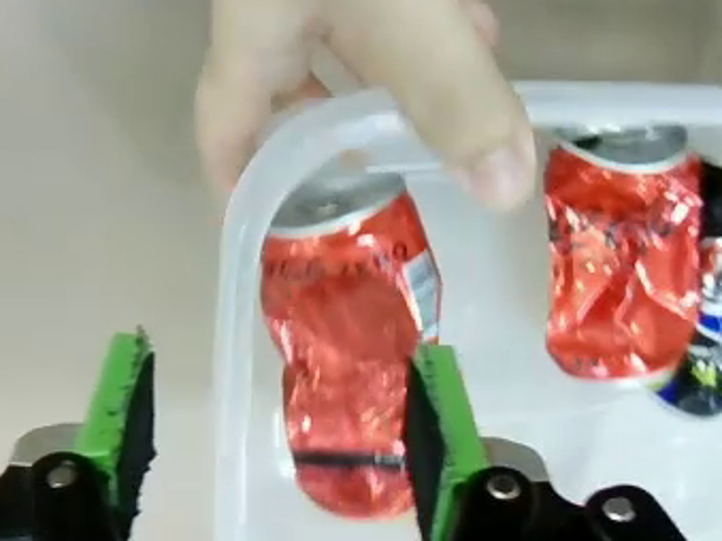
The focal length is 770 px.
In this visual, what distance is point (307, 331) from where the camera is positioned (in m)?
0.25

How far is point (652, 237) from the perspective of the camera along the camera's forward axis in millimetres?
263

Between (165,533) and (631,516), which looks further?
(165,533)

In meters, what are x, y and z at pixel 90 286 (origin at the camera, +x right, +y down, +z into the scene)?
(-0.141, 0.010, 0.387)

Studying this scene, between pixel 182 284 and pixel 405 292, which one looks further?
pixel 182 284

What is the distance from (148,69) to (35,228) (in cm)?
10.1

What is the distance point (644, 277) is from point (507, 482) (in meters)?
0.18

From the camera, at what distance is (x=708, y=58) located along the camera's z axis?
421 mm

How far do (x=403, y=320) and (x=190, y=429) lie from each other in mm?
235

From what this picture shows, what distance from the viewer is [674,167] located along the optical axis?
0.25 m

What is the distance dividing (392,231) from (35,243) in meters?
0.22

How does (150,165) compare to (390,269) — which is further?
(150,165)

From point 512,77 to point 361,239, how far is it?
0.20 m

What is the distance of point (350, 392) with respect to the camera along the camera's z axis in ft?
0.84

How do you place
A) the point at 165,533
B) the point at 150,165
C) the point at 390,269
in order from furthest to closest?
the point at 165,533
the point at 150,165
the point at 390,269

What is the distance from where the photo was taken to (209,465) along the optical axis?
1.482 ft

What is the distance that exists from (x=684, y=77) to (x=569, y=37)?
8.6 cm

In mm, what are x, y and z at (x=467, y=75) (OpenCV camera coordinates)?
(26, -45, 177)

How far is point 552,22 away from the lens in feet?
1.27

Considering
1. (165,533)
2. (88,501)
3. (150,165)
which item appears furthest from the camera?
(165,533)

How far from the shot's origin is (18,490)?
0.335 ft

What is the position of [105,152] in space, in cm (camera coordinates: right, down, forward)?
(-12.4, -5.7, 36.0)

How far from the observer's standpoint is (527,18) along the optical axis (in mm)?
384
